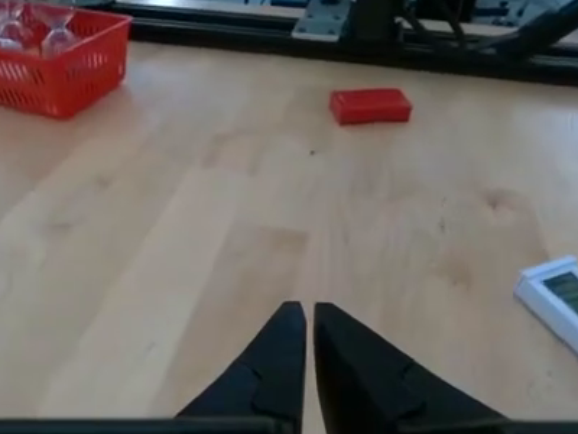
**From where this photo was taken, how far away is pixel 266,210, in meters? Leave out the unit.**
0.302

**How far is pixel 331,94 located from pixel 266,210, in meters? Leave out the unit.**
0.159

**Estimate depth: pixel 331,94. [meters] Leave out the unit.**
0.413

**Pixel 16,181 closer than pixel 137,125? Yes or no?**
yes

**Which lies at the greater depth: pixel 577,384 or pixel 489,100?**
pixel 489,100

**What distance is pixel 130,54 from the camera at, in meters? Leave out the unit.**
0.501

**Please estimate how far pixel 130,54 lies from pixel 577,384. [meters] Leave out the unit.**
0.486

